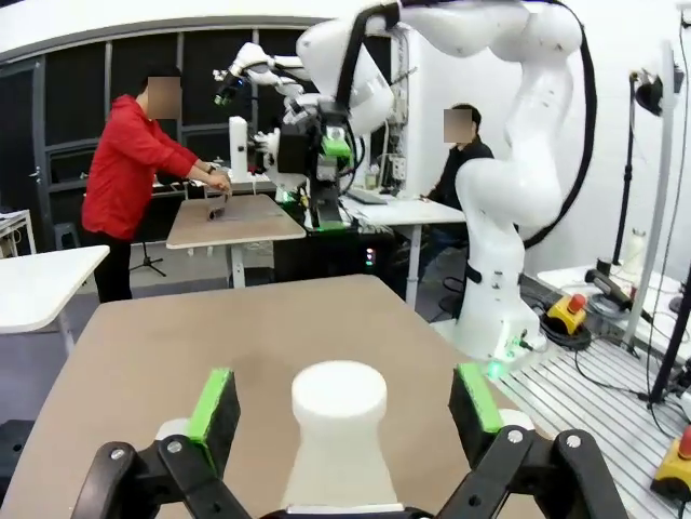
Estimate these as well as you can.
1. How far is pixel x=622, y=267 from where the picture was taken (centimeters)? Tell me briefly.
Approximately 113.5 cm.
2. Is pixel x=108, y=492 out past 4 cm from the camera? Write 1 for yes and 0 for no.
1
3. Distance of pixel x=108, y=492 relative to pixel x=24, y=176 (centimeters)? Tell me briefly.
Roughly 517.7 cm in a straight line.
4. How much farther away does pixel x=290, y=48 sit than pixel x=492, y=453 (centimeters)? Tell me briefly.
388.6 cm.
